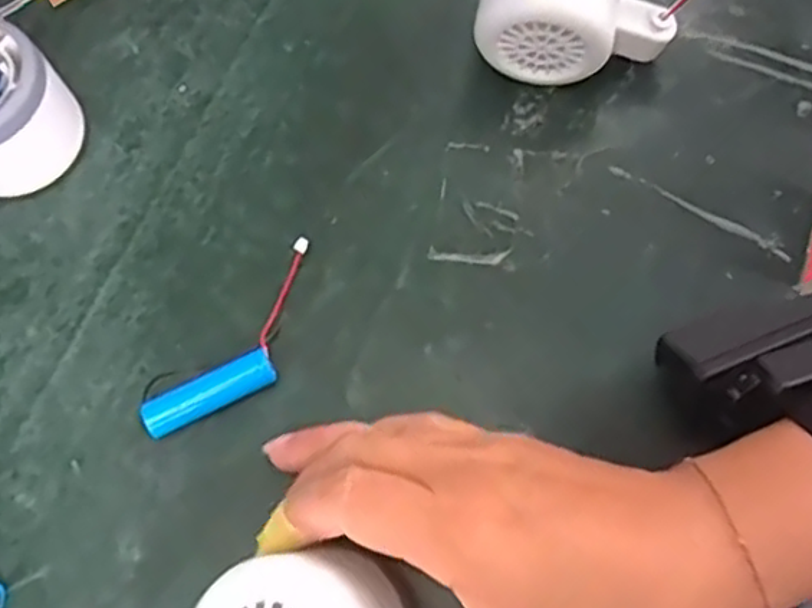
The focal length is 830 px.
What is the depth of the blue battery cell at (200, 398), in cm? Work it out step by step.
Opposite edges: (142, 424), (271, 363)
Real size ≈ 5.5 cm
Size in pixels = √((271 - 142)² + (424 - 363)²) = 143 px
Depth = focal length · real size / size in pixels = 830 · 5.5 / 143 = 31.9 cm
